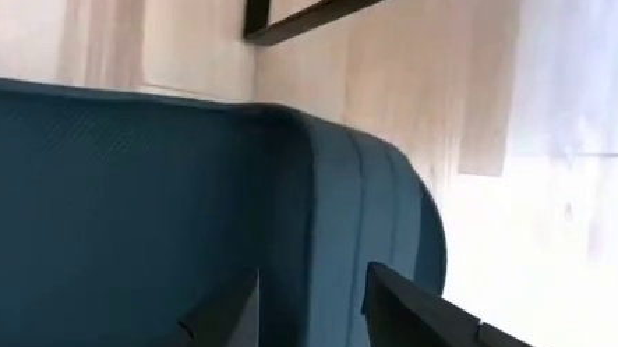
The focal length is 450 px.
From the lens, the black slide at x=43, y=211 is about 12 centimetres away.
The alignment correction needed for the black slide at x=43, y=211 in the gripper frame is 7 centimetres left and 1 centimetre up.
